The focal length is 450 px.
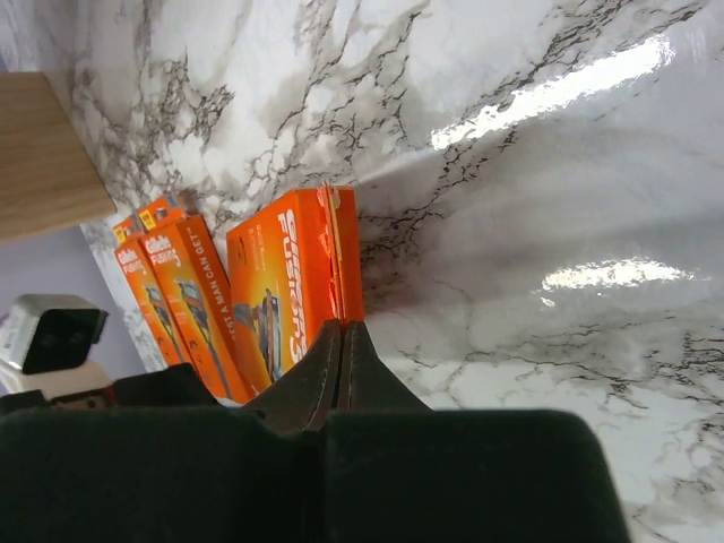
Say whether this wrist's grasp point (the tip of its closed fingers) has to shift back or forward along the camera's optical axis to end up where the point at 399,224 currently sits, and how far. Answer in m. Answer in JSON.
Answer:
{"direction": "forward", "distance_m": 0.079}

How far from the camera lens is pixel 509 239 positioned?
7.39 inches

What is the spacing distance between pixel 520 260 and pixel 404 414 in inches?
6.54

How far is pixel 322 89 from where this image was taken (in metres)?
0.231

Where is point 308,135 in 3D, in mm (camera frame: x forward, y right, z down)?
(251, -32, -78)

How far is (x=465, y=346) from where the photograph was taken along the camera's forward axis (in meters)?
0.227

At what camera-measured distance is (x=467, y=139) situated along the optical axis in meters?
0.184

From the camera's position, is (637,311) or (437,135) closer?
(637,311)

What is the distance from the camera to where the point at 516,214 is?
0.596 feet

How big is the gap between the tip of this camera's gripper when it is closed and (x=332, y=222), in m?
0.037

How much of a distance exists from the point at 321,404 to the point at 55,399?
0.826ft

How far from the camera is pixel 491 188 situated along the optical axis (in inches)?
7.28

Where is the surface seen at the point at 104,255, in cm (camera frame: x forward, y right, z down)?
(65.9, -38.9, -2.8)

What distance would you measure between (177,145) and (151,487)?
383 mm

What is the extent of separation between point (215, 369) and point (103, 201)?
26.6 centimetres

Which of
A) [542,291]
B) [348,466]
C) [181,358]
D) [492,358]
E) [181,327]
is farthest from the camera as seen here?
[181,358]

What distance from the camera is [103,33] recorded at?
384 mm

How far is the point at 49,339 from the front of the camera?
25.8cm

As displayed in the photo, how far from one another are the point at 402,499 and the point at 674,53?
0.154 meters

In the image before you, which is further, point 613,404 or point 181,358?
point 181,358

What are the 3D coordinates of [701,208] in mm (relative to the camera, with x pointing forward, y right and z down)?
(137, 106, -20)

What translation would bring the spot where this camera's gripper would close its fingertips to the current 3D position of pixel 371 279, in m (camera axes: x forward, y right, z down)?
(0.110, 0.010, -0.016)

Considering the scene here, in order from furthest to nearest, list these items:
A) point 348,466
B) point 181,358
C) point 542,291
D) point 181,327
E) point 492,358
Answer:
point 181,358 → point 181,327 → point 492,358 → point 542,291 → point 348,466

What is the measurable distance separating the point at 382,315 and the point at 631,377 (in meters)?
0.132

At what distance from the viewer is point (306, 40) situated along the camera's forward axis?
0.740 feet

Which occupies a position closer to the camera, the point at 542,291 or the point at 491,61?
the point at 491,61

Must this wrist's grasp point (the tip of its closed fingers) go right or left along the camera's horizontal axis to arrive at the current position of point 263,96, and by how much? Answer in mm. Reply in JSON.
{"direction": "left", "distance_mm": 55}
